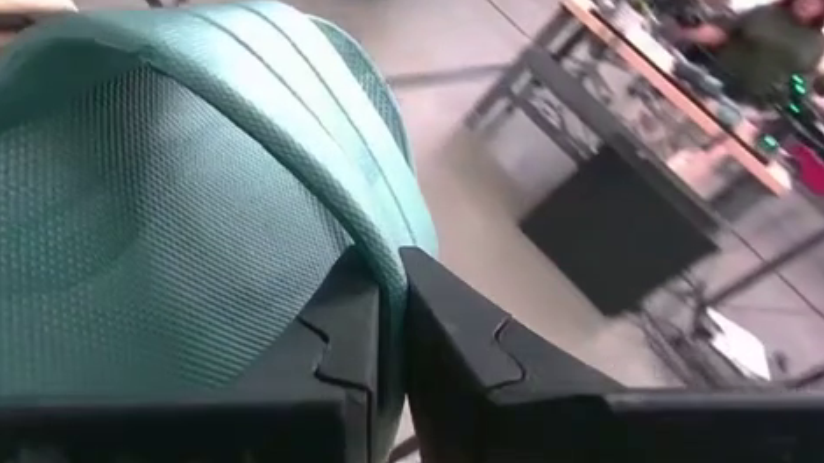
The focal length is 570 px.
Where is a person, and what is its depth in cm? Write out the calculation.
Location: (786, 35)
Edge pixels: (758, 5), (788, 84)
Span in pixels = √((788 - 758)² + (84 - 5)²) = 85 px
Real span ≈ 40.8 cm
Depth = focal length × real span / span in pixels = 570 × 40.8 / 85 = 273.6 cm
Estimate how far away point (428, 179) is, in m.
2.46
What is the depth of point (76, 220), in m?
0.13
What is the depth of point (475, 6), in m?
4.48
